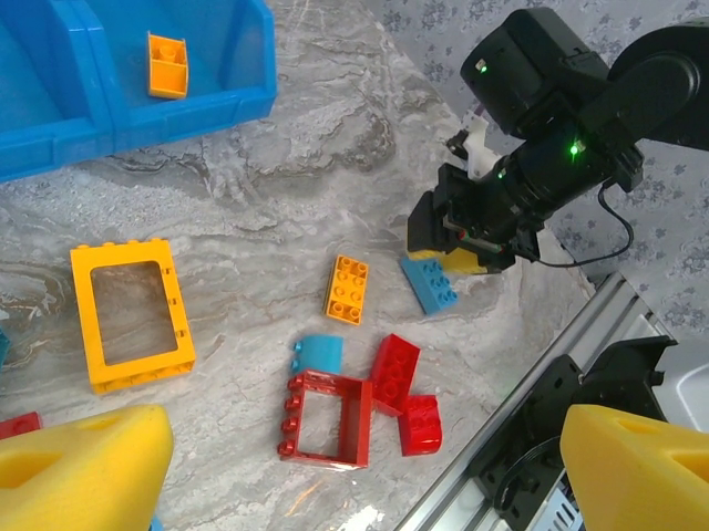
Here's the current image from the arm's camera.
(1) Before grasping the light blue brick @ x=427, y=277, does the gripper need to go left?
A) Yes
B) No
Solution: B
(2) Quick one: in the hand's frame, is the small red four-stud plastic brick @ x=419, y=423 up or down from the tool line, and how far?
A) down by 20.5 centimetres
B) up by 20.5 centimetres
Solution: A
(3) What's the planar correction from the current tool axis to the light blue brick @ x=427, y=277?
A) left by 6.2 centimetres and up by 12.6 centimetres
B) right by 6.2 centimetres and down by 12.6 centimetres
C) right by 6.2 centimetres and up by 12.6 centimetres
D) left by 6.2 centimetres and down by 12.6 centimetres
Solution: B
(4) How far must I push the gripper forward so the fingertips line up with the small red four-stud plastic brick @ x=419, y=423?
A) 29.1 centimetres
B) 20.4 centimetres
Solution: B
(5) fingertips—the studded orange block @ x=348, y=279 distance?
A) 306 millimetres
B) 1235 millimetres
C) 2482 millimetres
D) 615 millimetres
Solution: A
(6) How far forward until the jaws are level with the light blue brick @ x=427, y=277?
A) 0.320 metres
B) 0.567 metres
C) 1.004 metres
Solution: A
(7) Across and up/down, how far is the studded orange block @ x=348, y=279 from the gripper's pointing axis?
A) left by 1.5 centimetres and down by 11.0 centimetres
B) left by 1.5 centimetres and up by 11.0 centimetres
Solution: A
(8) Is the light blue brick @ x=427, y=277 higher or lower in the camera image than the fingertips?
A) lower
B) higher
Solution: B
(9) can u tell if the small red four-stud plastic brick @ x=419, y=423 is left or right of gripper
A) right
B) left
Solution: A
